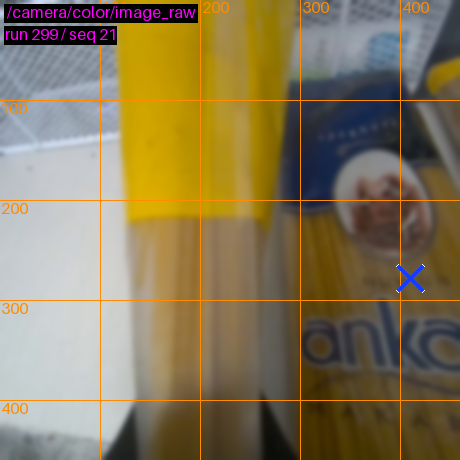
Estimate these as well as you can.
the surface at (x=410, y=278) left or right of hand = right
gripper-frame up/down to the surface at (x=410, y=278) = 1 in up
